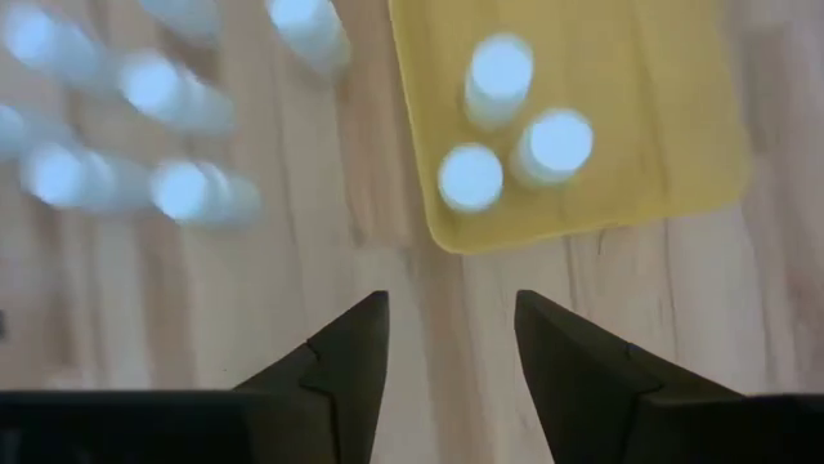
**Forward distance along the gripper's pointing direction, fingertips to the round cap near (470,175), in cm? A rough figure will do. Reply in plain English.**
Roughly 14 cm ahead of the tips.

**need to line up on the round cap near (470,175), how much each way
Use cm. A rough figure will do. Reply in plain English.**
2 cm right and 0 cm up in the end effector's frame.

